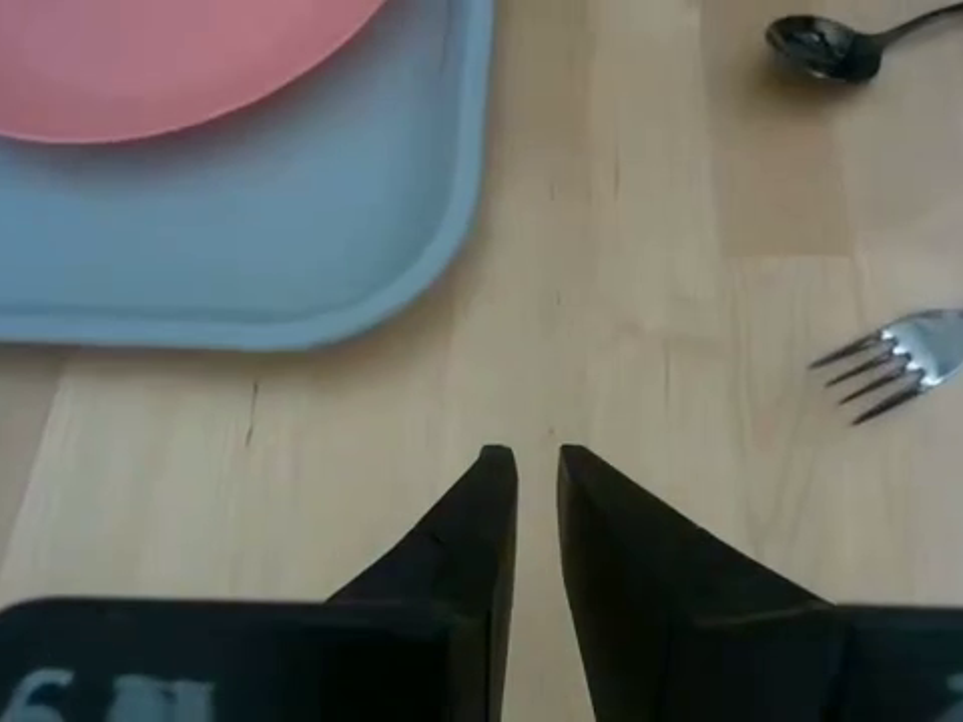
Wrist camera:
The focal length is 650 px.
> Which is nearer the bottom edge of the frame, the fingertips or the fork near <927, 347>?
The fingertips.
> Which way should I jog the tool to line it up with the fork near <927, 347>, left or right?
Right.
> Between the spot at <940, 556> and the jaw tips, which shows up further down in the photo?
The spot at <940, 556>.
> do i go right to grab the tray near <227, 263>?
No.
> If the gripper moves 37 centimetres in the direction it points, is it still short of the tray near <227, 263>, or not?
No.
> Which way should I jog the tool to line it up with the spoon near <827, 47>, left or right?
Right.
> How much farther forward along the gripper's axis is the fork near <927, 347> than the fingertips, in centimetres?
10.9 centimetres.
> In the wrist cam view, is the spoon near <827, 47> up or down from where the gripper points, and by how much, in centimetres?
Up by 8.7 centimetres.
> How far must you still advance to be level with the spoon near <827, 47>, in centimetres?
18.1 centimetres.
